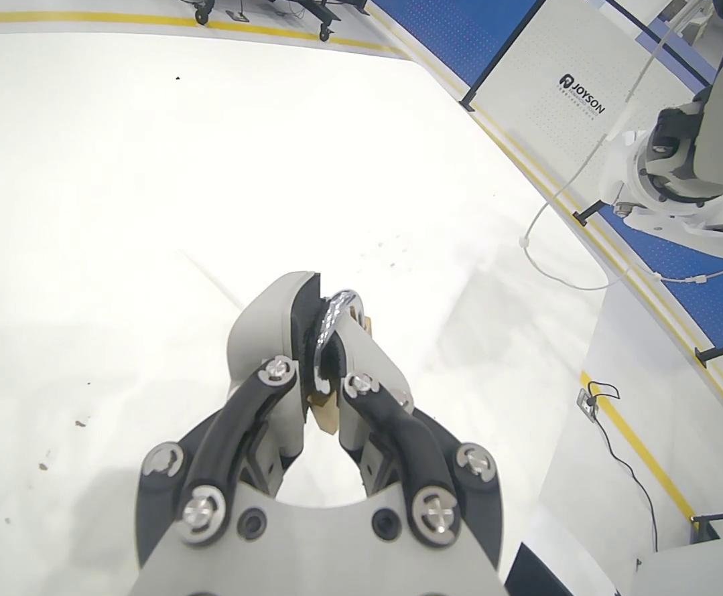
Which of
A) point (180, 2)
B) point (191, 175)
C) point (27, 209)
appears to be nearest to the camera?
point (27, 209)

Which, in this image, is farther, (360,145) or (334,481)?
(360,145)

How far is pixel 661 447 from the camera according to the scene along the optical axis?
178.6cm

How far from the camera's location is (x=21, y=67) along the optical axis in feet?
0.678

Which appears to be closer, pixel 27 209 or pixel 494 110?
pixel 27 209

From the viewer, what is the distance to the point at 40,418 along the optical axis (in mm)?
134

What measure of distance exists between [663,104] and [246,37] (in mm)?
2818

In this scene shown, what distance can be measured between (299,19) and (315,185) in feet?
9.233

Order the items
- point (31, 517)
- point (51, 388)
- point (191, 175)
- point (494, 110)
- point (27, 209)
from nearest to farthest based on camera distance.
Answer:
point (31, 517) < point (51, 388) < point (27, 209) < point (191, 175) < point (494, 110)

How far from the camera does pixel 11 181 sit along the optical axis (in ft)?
0.560

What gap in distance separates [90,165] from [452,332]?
337 millimetres

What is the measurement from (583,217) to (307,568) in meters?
3.441

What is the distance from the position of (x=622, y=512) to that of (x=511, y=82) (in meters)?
3.103

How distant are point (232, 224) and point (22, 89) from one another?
192 mm

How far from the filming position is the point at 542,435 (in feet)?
1.090

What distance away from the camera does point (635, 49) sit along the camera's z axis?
2206 mm

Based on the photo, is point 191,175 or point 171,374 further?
point 191,175

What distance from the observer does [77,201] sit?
0.189 meters

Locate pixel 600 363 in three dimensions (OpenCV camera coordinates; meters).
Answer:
(1.302, 0.361, 1.834)

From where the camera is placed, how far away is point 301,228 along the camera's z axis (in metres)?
0.283

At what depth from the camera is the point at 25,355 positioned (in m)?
0.141

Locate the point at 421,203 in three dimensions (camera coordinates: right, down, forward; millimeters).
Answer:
(74, -117, 409)

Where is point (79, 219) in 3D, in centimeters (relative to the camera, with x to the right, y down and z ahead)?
(-18.4, -5.2, 18.5)
